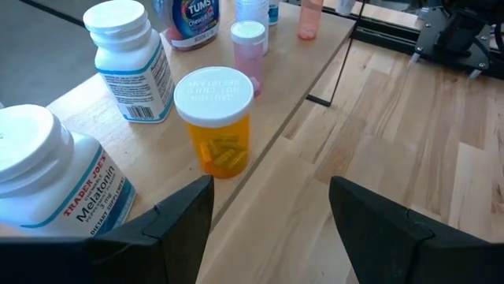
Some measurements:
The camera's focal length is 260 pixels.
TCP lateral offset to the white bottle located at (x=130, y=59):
Left 0.095 metres
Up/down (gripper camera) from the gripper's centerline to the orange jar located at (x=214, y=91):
Up
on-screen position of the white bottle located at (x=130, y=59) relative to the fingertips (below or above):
Above
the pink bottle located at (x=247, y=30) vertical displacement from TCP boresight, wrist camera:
Up 0.071 metres
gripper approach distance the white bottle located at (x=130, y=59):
0.085 metres
